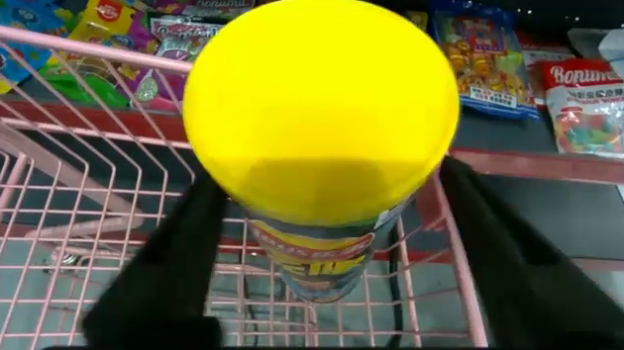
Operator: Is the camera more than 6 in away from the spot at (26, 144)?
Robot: yes
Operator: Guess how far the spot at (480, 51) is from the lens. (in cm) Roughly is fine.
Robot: 52
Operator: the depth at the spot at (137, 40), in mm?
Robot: 443
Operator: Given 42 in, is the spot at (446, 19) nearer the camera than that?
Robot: yes
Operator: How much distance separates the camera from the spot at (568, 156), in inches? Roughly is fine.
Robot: 19
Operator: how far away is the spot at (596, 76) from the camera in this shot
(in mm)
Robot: 507
